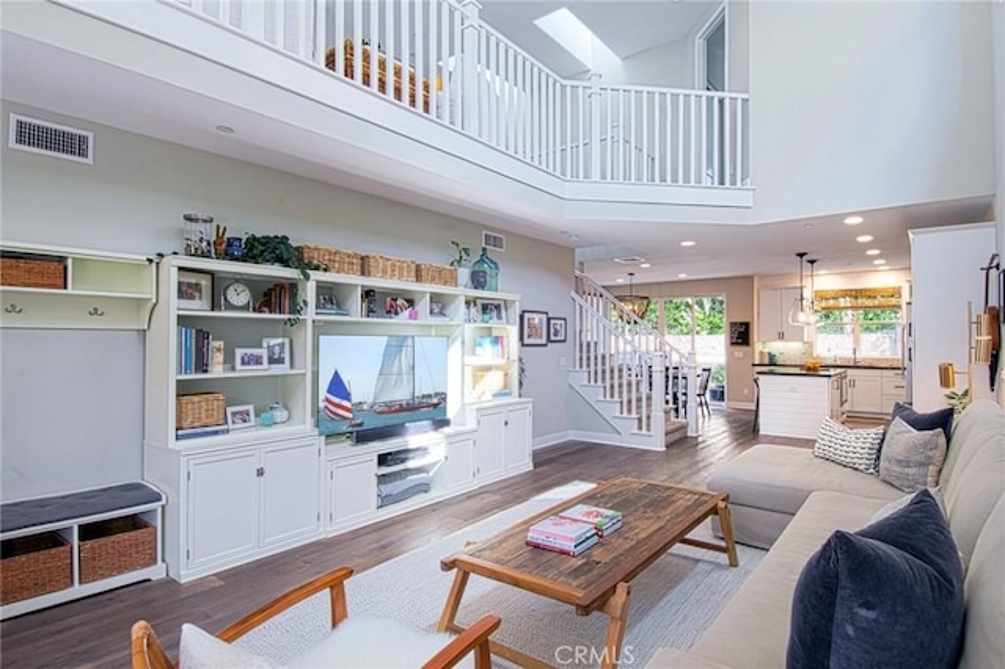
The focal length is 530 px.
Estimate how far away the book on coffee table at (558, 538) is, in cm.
241.6
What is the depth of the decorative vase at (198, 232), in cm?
348.8
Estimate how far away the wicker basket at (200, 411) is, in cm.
335.0
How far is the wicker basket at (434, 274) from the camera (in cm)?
494.9
